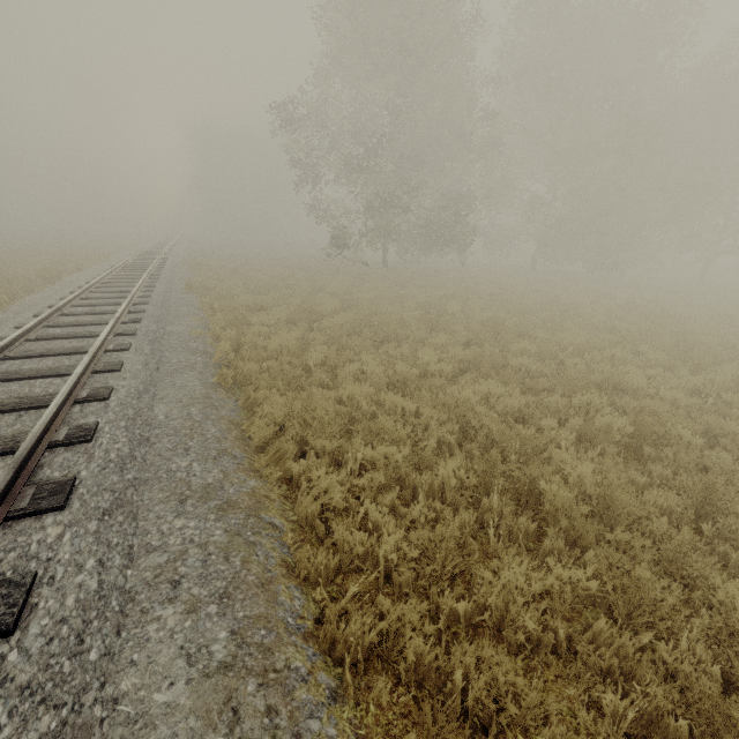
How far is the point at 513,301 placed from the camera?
17.2 m

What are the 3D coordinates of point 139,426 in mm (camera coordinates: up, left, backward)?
(-768, 3095, -4965)

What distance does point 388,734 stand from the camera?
8.15 ft

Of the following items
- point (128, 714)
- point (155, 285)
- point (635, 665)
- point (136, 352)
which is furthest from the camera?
point (155, 285)

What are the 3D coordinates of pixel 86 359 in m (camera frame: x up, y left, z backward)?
(0.17, 4.83, -6.30)

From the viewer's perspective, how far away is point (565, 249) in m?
31.5

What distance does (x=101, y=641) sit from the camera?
2447 millimetres

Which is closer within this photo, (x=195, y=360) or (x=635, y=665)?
(x=635, y=665)

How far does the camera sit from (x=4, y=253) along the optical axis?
26.3m

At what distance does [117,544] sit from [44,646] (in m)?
0.89

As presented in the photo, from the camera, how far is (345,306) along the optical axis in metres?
15.1

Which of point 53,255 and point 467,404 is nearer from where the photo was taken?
point 467,404

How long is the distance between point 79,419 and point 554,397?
25.1ft

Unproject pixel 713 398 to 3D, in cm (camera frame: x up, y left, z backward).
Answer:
(-61, -714, -768)

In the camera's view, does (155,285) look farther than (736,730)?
Yes

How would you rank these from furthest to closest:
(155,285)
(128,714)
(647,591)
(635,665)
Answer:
(155,285), (647,591), (635,665), (128,714)

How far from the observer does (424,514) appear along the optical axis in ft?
13.7

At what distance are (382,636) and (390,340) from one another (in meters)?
8.14

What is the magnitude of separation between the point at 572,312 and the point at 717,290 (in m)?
20.0

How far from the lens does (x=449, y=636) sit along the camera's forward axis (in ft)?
10.4

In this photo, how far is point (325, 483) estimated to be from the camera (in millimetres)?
4277
